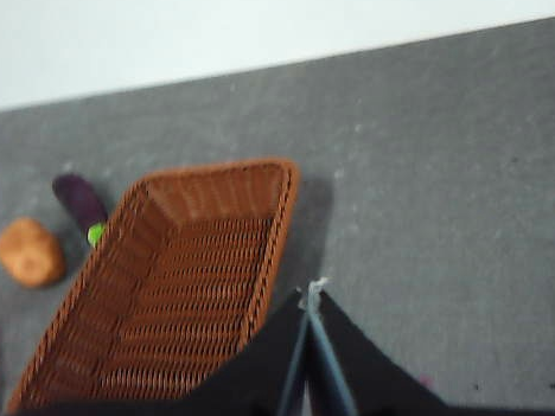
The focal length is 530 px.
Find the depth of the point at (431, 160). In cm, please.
Its depth is about 56.2 centimeters.
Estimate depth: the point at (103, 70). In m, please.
0.869 meters or so.
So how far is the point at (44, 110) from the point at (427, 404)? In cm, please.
Roughly 94.3 centimeters in a straight line.
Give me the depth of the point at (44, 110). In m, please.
Estimated at 0.909 meters.
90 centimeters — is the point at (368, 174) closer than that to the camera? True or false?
True.
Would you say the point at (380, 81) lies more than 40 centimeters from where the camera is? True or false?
True.
